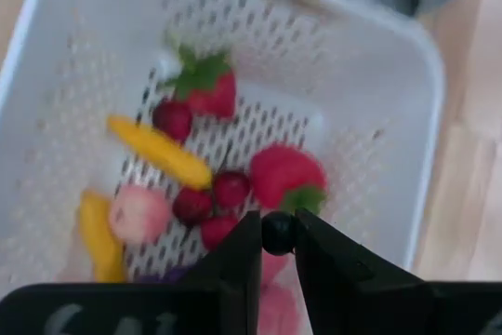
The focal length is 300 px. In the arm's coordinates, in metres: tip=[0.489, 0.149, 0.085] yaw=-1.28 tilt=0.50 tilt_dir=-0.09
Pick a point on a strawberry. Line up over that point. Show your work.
Strawberry: at (204, 84)
Where the gripper would land: (276, 222)
Error right in the picture ≈ -0.024 m
Error up in the picture ≈ 0.072 m
Picture right, in the arm's axes = (cos(yaw), sin(yaw)) = (cos(-1.28), sin(-1.28)) = (0.287, -0.958)
Picture up, in the arm's axes = (-sin(yaw), cos(yaw)) = (0.958, 0.287)
Move = error right * picture right + error up * picture up = -0.024 * (0.287, -0.958) + 0.072 * (0.958, 0.287) = (0.062, 0.044) m
New position = tip + move = (0.489, 0.149) + (0.062, 0.044) = (0.551, 0.193) m
Distance to move = sqrt(0.062^2 + 0.044^2) = 0.076 m
Lined up to begin with (within 0.02 m)? 0.076 >= 0.02, so no
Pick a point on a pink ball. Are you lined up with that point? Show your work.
Pink ball: at (140, 214)
Where the gripper would land: (276, 222)
Error right in the picture ≈ -0.056 m
Error up in the picture ≈ 0.002 m
Picture right, in the arm's axes = (cos(yaw), sin(yaw)) = (cos(-1.28), sin(-1.28)) = (0.287, -0.958)
Picture up, in the arm's axes = (-sin(yaw), cos(yaw)) = (0.958, 0.287)
Move = error right * picture right + error up * picture up = -0.056 * (0.287, -0.958) + 0.002 * (0.958, 0.287) = (-0.014, 0.054) m
New position = tip + move = (0.489, 0.149) + (-0.014, 0.054) = (0.475, 0.203) m
Distance to move = sqrt((-0.014)^2 + 0.054^2) = 0.056 m
Lined up (within 0.02 m)? 0.056 >= 0.02, so no
